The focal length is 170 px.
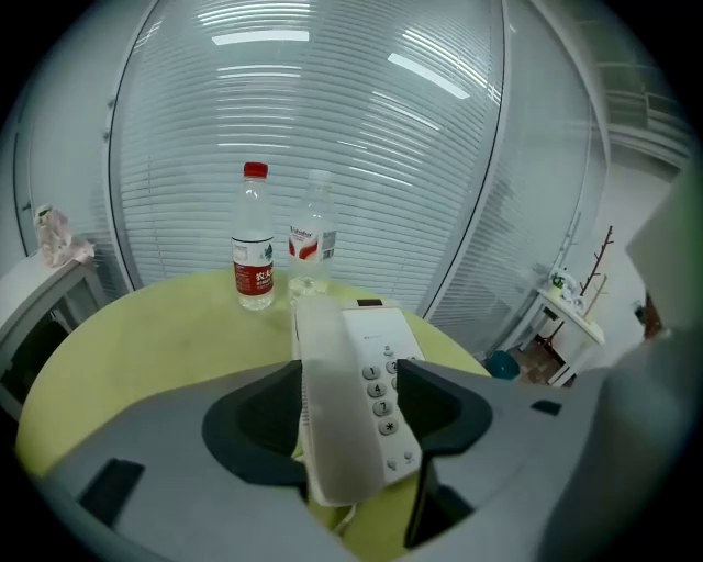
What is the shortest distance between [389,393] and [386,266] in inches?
15.72

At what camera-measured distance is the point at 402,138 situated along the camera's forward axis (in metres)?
0.33

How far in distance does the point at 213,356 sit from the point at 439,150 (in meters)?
0.65

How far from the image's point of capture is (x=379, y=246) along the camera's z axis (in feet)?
1.55

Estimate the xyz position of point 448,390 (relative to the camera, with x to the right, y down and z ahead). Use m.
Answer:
(0.038, 0.043, 0.052)

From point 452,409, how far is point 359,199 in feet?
1.42

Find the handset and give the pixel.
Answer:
[339, 412]

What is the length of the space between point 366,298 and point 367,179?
11.50 inches

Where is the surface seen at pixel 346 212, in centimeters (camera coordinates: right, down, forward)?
(-1.3, -17.6, 40.6)

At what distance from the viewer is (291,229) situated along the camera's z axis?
0.727ft

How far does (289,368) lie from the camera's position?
75mm

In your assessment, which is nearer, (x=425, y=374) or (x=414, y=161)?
(x=425, y=374)

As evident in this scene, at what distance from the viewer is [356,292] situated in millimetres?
393

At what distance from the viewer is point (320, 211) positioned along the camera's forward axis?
20.9cm

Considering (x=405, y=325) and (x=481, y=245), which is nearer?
(x=405, y=325)

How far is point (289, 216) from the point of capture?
1.258 ft

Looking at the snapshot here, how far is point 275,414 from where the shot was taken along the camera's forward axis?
0.185 ft

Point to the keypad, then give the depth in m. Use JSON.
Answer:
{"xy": [381, 386], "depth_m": 0.154}

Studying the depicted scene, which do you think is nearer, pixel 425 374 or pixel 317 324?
pixel 425 374
